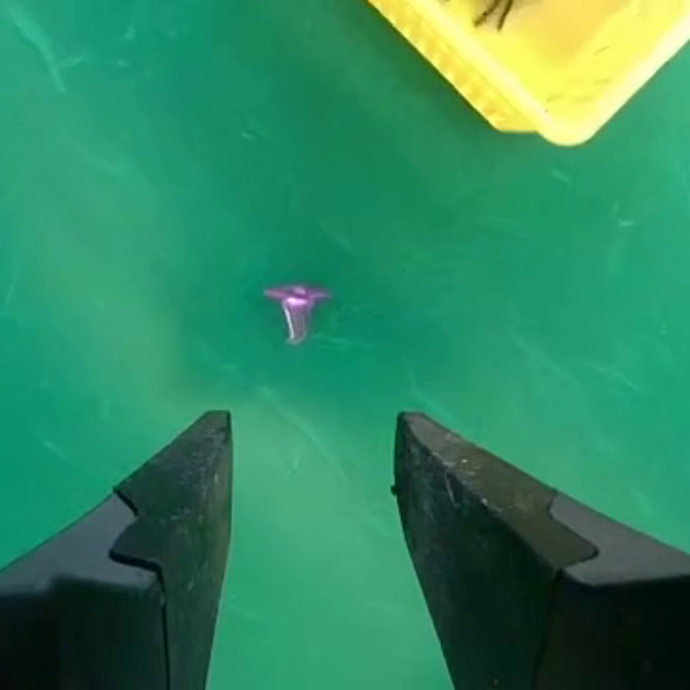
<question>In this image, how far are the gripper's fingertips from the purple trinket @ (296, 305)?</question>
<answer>approx. 12.7 cm</answer>
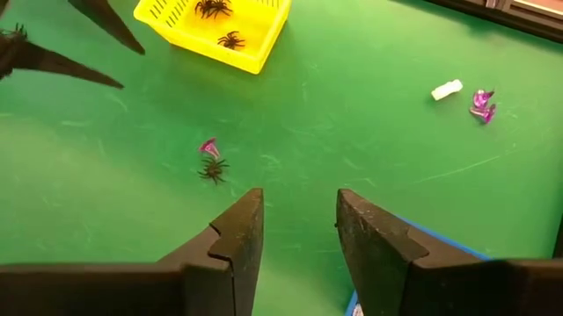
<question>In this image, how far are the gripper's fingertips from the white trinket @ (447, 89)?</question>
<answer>approx. 28.2 cm</answer>
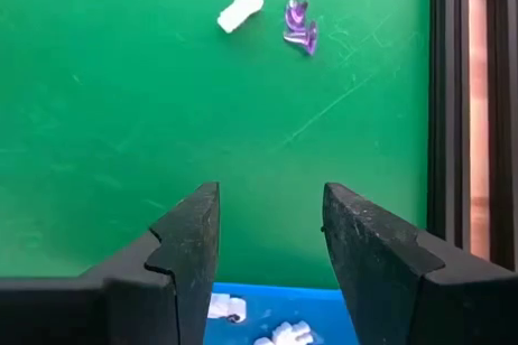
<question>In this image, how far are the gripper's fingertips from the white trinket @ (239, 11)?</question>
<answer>approx. 16.7 cm</answer>
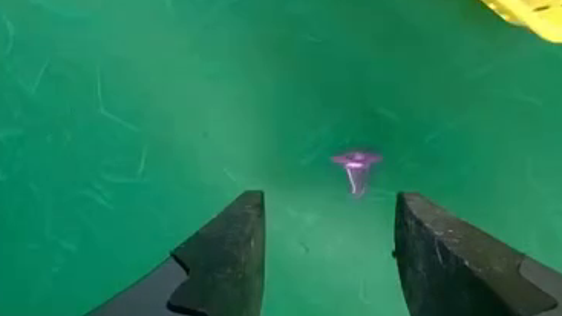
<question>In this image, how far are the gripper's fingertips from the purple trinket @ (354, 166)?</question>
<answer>approx. 13.0 cm</answer>
